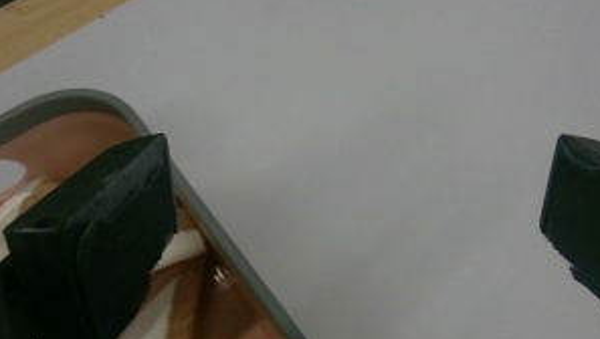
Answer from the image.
the pink bin located at column 89, row 103 distance to camera (m)	0.197
camera depth of the white tabletop located at column 425, row 59 (m)	0.313
estimated 3D distance, the spot at column 95, row 25 to the white tabletop located at column 425, row 59 (m)	0.258
line length the spot at column 235, row 216 to the pink bin located at column 89, row 103 (m)	0.102
the spot at column 411, row 253 distance to camera (m)	0.242
